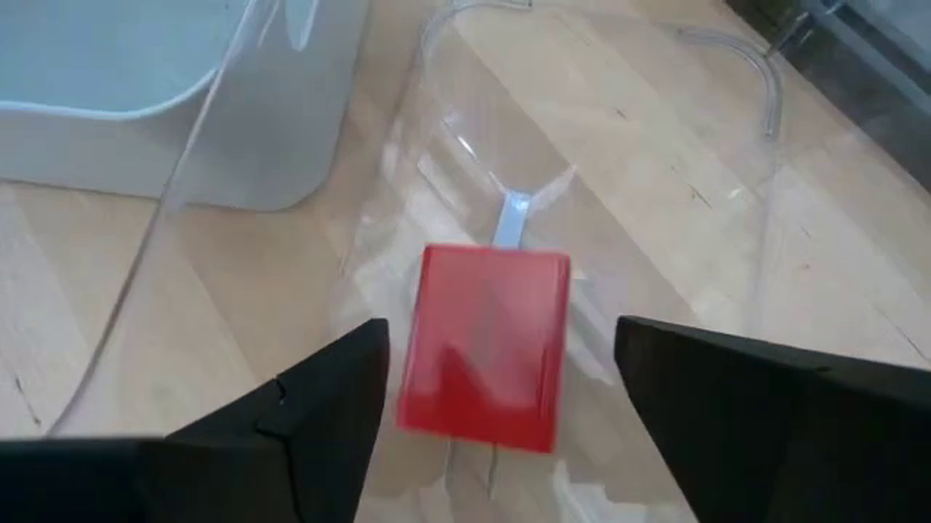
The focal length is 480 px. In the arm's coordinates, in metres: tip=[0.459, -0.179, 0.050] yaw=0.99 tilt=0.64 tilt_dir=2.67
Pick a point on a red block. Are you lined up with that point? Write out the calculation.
Red block: pixel (485, 346)
Spot straight below the gripper: (507, 351)
Offset right in the image: about -0.006 m
Offset up in the image: about 0.002 m
Image right, in the arm's axes = (cos(yaw), sin(yaw)) = (cos(0.99), sin(0.99)) = (0.549, 0.836)
Image up, in the arm's axes = (-sin(yaw), cos(yaw)) = (-0.836, 0.549)
Move = offset right * image right + offset up * image up = -0.006 * (0.549, 0.836) + 0.002 * (-0.836, 0.549) = (-0.005, -0.004) m
New position = tip + move = (0.459, -0.179) + (-0.005, -0.004) = (0.454, -0.183) m
Length of the move = sqrt((-0.005)^2 + (-0.004)^2) = 0.006 m
Lined up (within 0.02 m)? 0.006 < 0.02, so yes
